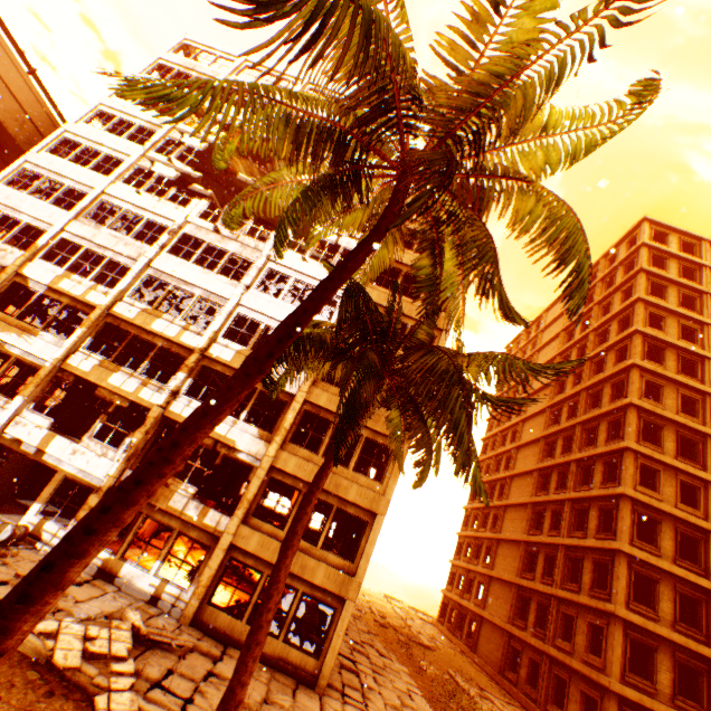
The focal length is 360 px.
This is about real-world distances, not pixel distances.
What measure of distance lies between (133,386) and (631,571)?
26469mm

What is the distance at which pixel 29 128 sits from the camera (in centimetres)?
2194

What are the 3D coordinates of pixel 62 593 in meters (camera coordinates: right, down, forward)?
(-2.71, 2.19, 3.30)

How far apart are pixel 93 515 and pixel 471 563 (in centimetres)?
4054

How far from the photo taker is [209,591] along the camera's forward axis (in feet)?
40.9

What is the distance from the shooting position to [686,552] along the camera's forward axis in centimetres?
2115

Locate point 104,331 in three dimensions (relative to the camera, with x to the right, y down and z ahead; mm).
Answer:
(-11751, -1126, 16727)

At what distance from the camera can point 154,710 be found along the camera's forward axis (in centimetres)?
725

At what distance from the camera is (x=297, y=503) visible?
13898mm

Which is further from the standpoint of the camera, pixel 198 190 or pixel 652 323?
pixel 652 323

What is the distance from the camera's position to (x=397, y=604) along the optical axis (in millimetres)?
39912

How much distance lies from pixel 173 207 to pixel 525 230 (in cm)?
1972

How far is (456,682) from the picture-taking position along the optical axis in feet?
58.8

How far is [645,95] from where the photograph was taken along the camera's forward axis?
12.9ft

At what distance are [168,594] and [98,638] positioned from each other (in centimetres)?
420

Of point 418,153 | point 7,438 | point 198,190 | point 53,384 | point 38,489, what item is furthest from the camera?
point 198,190

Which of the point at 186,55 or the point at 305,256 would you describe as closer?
the point at 305,256

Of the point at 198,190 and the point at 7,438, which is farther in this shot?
the point at 198,190

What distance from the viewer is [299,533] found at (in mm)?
5203

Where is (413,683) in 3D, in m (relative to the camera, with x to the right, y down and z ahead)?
(2.67, 15.28, 16.66)

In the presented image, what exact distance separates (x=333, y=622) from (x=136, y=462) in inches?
380

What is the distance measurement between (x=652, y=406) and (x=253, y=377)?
27.7 metres

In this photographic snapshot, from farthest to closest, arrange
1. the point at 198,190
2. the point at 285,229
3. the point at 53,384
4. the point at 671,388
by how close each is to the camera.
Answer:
the point at 671,388
the point at 198,190
the point at 53,384
the point at 285,229
